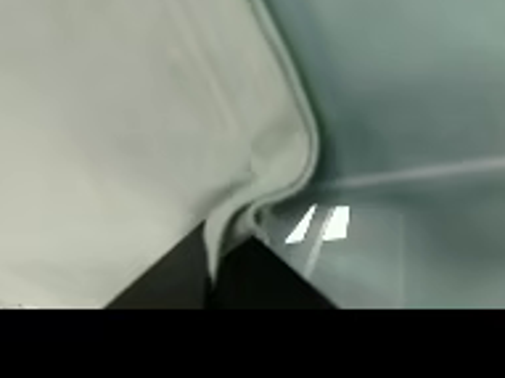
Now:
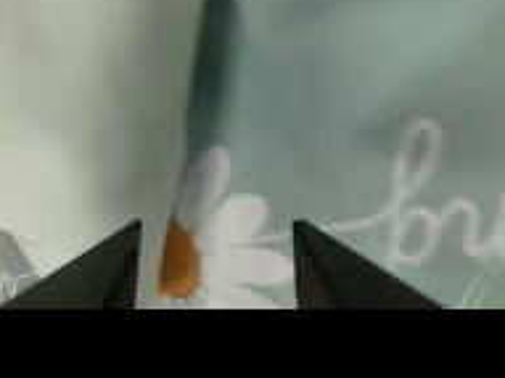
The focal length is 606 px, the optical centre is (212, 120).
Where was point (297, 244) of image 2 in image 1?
on the gripper
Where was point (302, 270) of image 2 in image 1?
on the gripper
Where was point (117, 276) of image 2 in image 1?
on the gripper
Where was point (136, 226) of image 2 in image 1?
on the gripper
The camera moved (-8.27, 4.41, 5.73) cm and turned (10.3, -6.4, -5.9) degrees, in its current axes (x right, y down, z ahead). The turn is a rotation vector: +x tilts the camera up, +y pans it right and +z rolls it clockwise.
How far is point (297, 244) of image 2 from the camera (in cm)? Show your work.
In image 1: it moves with the camera, so can't triangulate
Estimated depth ≈ 18.7 cm
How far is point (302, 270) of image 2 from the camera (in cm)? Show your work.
In image 1: it moves with the camera, so can't triangulate
Estimated depth ≈ 18.1 cm
